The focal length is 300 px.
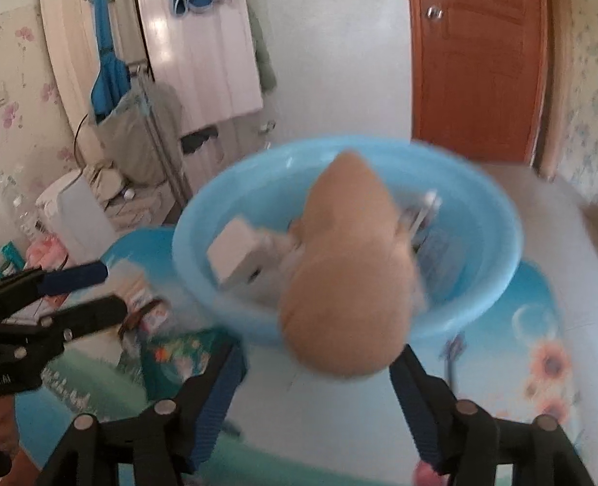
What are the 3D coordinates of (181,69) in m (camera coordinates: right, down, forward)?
(-0.371, -0.551, 0.767)

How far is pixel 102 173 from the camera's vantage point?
0.79 metres

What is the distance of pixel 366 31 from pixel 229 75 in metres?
0.81

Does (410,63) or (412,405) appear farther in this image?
(410,63)

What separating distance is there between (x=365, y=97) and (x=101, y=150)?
4.130 ft

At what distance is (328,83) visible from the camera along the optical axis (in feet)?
4.52

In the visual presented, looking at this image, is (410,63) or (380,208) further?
(410,63)

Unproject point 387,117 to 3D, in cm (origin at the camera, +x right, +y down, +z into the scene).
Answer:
(47.5, -69.6, 148.0)

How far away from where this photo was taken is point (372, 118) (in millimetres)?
1487

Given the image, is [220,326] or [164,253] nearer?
[220,326]

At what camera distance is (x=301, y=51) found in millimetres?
1267

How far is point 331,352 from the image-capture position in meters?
0.08

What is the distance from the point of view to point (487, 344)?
0.636 ft

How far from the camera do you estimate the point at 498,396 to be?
0.521 ft

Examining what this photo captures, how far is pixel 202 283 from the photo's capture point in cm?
15.7

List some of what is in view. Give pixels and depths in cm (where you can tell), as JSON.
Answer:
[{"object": "blue basin", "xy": [486, 293], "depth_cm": 12.3}, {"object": "snack packet", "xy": [183, 345], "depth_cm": 20.6}, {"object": "tan plush toy", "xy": [346, 293]}]

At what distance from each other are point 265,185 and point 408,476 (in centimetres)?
27.8

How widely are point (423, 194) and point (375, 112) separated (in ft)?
4.64
